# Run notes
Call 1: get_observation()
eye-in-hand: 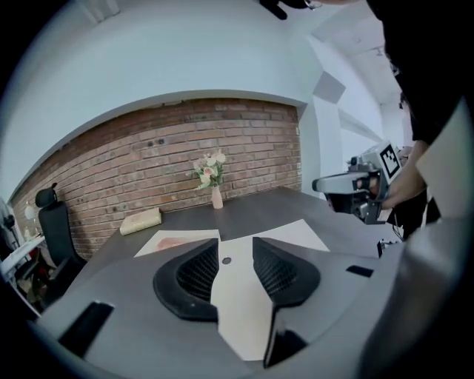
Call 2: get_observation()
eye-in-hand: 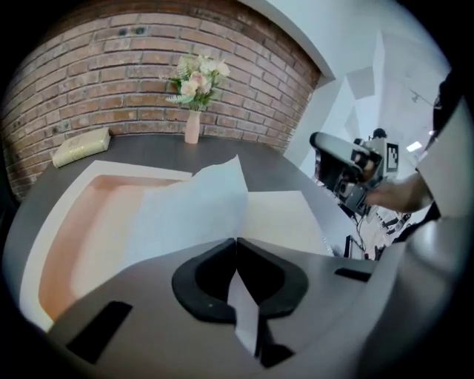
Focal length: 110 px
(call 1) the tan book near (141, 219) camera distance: 47 cm
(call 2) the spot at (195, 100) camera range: 30 cm
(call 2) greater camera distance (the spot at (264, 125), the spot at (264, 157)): The spot at (264, 125)
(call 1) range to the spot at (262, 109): 73 cm
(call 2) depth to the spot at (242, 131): 63 cm
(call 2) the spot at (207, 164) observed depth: 35 cm
